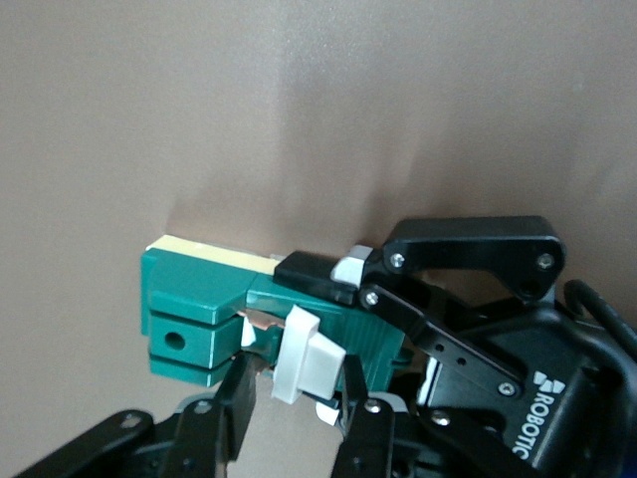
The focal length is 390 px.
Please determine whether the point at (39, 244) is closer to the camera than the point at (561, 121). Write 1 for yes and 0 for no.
0

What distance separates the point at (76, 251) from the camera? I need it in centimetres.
The scene depth at the point at (76, 251) is 19.7 centimeters.

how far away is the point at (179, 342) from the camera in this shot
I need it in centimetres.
The camera sees the point at (179, 342) at a depth of 15.4 centimeters.

